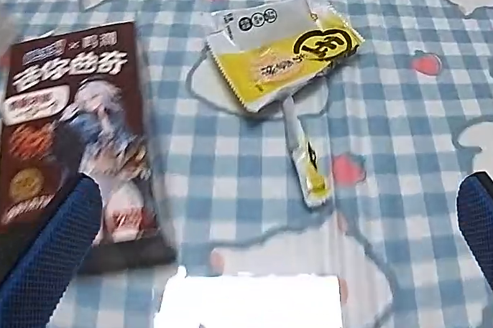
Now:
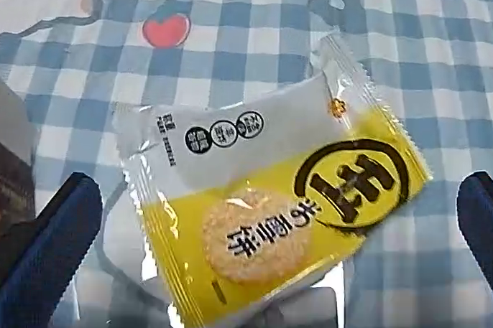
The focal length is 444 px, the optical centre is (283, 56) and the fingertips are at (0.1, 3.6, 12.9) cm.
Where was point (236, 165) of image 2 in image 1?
[263, 37]
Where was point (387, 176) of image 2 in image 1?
[341, 40]
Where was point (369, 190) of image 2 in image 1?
[332, 45]
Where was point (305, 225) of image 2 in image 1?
[300, 62]
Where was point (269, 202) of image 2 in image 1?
[280, 55]
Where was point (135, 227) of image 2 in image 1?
[212, 71]
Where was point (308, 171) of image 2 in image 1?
[300, 44]
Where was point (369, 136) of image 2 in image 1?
[331, 27]
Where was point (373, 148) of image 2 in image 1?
[333, 32]
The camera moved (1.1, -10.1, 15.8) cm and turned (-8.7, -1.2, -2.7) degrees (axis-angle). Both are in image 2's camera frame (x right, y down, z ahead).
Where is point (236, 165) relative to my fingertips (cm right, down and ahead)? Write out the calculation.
In image 1: (263, 37)
Lens distortion: small
Corrected for the turn = (263, 37) rotated by (8.7, 1.2, 2.7) degrees = (275, -32)
Disparity in y = -32 - 165 = -197 px
Pixels from centre = -32 - 56 = -88 px
Depth = (focal length * move down - pixels from centre * move ahead) / disparity = (444 * (-10.1) - (-88) * 15.8) / (-197) = (-4484.4 - (-1390.4)) / (-197) = -3094 / (-197) = 15.7 cm
Right of the camera = (x - centre x) * depth / focal length = (236 - 283) * 15.7 / 444 = -1.7 cm
Down from the camera = (y - centre y) * depth / focal length = (165 - 56) * 15.7 / 444 = 3.9 cm
Offset = (right, down, depth) - fingertips = (-1.7, 3.9, 15.7) - (0.1, 3.6, 12.9) = (-1.8, 0.3, 2.8) cm
Would the fingertips close on that exact spot? no
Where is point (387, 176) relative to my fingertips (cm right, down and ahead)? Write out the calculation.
In image 1: (341, 40)
Lens distortion: small
Corrected for the turn = (341, 40) rotated by (8.7, 1.2, 2.7) degrees = (354, -25)
Disparity in y = -25 - 176 = -201 px
Pixels from centre = -25 - 56 = -81 px
Depth = (focal length * move down - pixels from centre * move ahead) / disparity = (444 * (-10.1) - (-81) * 15.8) / (-201) = (-4484.4 - (-1279.8)) / (-201) = -3204.6 / (-201) = 15.9 cm
Right of the camera: about 3.9 cm
Down from the camera: about 4.5 cm
Offset = (right, down, depth) - fingertips = (3.9, 4.5, 15.9) - (0.1, 3.6, 12.9) = (3.8, 0.9, 3.0) cm
Would the fingertips close on that exact spot? no
